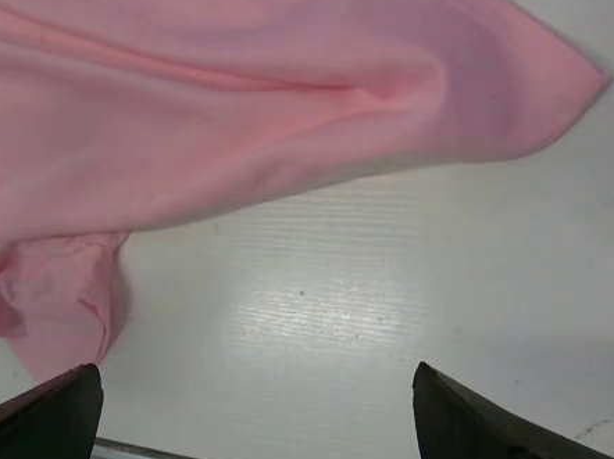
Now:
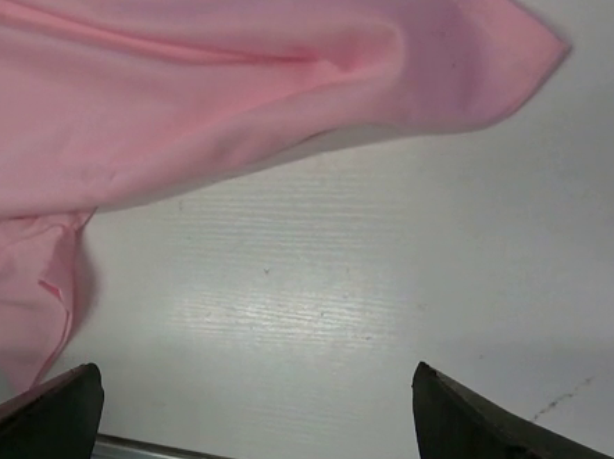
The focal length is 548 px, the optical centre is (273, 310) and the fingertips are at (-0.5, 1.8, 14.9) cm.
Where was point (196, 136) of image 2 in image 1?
[234, 161]
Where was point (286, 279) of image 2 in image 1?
[321, 300]
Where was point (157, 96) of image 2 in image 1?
[195, 121]
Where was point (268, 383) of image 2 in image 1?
[302, 401]
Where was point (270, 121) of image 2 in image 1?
[308, 148]
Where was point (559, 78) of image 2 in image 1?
[599, 108]
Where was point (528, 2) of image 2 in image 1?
[569, 34]
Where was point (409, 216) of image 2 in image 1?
[447, 241]
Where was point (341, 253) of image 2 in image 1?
[377, 275]
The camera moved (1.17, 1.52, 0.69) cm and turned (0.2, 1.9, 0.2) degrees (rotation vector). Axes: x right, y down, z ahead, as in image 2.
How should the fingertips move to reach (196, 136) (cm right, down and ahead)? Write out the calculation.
Match in image 1: (234, 161)
Lens distortion: small
With the camera's turn undone = (234, 161) rotated by (-0.2, -1.9, -0.2) degrees = (215, 163)
Parallax in y = 163 - 136 = 27 px
Pixels from centre = 163 - 310 = -147 px
Depth = (focal length * move down - pixels from centre * move ahead) / parallax = (548 * 1.52 - (-147) * 0.69) / 27 = (832.96 - (-101.43)) / 27 = 934.39 / 27 = 34.6 cm
Right of the camera = (x - centre x) * depth / focal length = (196 - 273) * 34.6 / 548 = -4.9 cm
Down from the camera = (y - centre y) * depth / focal length = (136 - 310) * 34.6 / 548 = -11.0 cm
From the fingertips = (right, down, depth) - fingertips = (-4.9, -11.0, 34.6) - (-0.5, 1.8, 14.9) = (-4.4, -12.8, 19.7) cm
Would closing now pinch that exact spot? no
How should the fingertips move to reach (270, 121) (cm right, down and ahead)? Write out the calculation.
Match in image 1: (308, 148)
Lens distortion: small
With the camera's turn undone = (308, 148) rotated by (-0.2, -1.9, -0.2) degrees = (289, 150)
Parallax in y = 150 - 121 = 29 px
Pixels from centre = 150 - 310 = -160 px
Depth = (focal length * move down - pixels from centre * move ahead) / parallax = (548 * 1.52 - (-160) * 0.69) / 29 = (832.96 - (-110.4)) / 29 = 943.36 / 29 = 32.5 cm
Right of the camera = (x - centre x) * depth / focal length = (270 - 273) * 32.5 / 548 = -0.2 cm
Down from the camera = (y - centre y) * depth / focal length = (121 - 310) * 32.5 / 548 = -11.2 cm
From the fingertips = (right, down, depth) - fingertips = (-0.2, -11.2, 32.5) - (-0.5, 1.8, 14.9) = (0.3, -13.0, 17.6) cm
Would closing now pinch that exact spot? no
